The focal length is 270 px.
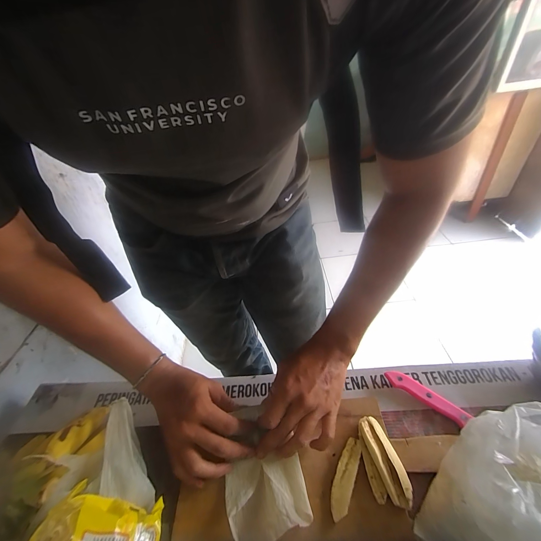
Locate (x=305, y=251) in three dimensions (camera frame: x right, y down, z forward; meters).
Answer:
(0.064, -0.034, 0.490)

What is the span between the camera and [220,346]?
26.18 inches

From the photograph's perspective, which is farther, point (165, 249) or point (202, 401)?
point (165, 249)

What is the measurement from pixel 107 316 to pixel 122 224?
0.514 ft

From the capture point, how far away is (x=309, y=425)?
0.318 meters

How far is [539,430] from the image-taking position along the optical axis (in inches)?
9.92

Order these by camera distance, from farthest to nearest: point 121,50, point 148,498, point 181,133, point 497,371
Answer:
1. point 497,371
2. point 148,498
3. point 181,133
4. point 121,50

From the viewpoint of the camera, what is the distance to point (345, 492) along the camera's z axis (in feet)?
0.970

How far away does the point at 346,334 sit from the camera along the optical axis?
361 millimetres

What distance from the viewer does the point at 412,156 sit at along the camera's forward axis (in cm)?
26.0

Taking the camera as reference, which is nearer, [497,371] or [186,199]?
[186,199]

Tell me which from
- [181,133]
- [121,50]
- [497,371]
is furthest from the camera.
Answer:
[497,371]

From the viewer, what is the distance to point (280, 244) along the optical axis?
18.15 inches

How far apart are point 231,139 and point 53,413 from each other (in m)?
0.490

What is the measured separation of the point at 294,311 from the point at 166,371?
0.249 m

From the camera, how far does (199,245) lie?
428 millimetres

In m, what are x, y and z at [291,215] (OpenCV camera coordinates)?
(0.036, -0.094, 0.461)

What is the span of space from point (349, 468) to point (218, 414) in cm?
16.6

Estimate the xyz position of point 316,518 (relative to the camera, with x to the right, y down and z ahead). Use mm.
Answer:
(49, 263, 285)

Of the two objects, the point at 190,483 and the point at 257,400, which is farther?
the point at 257,400

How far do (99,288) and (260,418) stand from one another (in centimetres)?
26.8

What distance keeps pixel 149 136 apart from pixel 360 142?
0.223m

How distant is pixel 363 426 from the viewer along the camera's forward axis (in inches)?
13.24
